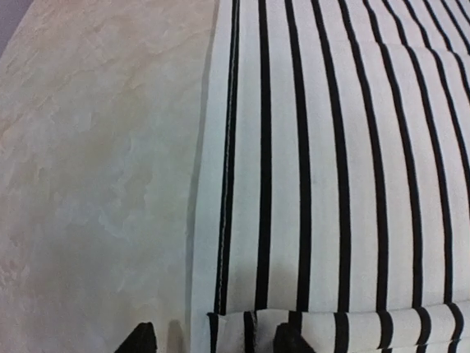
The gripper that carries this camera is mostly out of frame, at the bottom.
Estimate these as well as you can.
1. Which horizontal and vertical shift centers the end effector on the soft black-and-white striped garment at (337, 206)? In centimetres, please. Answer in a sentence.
To center the soft black-and-white striped garment on the tool axis, the gripper moves 5.7 cm right and 3.0 cm up.
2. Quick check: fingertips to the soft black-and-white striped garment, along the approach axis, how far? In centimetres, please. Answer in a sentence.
The fingertips would come level with the soft black-and-white striped garment after a forward move of 4.6 cm.
